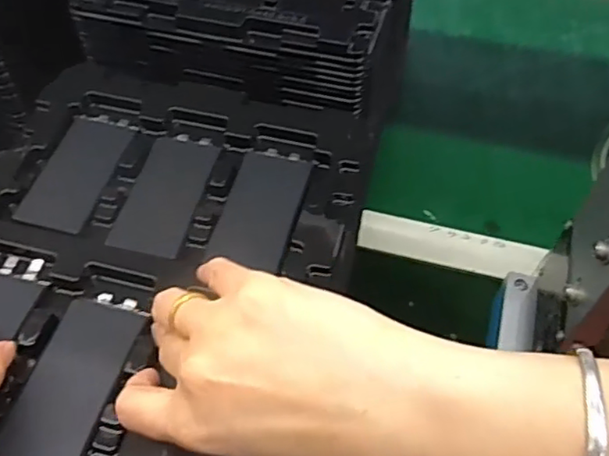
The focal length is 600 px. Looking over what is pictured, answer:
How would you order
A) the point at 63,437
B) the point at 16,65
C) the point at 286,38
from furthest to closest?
the point at 16,65 → the point at 286,38 → the point at 63,437

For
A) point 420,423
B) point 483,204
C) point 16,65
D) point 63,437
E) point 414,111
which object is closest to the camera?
point 420,423

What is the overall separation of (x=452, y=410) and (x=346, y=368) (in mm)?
37

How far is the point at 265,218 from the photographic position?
351 mm

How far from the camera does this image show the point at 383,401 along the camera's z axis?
0.20 meters

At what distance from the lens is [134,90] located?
406 mm

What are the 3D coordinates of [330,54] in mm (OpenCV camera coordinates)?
(17, -114, 397)

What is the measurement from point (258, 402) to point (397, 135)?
452 mm

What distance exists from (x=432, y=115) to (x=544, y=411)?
48.7 centimetres

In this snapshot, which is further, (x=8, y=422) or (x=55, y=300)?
(x=55, y=300)

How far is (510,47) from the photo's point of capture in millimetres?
671

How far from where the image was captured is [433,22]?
2.310 feet

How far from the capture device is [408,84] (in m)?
0.66

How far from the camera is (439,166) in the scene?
0.60 metres

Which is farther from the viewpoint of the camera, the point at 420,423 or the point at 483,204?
the point at 483,204

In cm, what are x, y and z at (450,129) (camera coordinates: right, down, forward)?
(15.3, -10.4, 63.0)

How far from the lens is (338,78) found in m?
0.41

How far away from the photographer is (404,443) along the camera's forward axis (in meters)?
0.20

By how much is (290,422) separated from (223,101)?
0.24 meters

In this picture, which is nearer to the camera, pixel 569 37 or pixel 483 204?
pixel 483 204

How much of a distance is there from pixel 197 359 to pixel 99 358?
0.11 metres

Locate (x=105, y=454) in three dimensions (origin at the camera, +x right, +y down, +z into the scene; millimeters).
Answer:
(-91, 103, 276)
